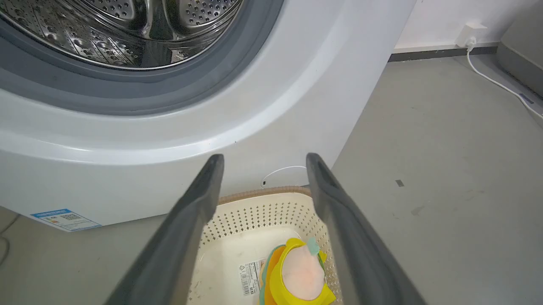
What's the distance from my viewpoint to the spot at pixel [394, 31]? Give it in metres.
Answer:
0.229 m
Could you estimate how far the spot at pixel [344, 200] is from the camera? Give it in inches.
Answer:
3.0 in
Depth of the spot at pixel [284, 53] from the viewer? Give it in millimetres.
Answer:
244 mm
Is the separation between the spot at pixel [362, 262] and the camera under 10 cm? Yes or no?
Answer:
yes
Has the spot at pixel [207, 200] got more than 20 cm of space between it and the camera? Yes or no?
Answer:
no
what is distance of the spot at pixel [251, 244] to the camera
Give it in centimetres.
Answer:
46.3 cm
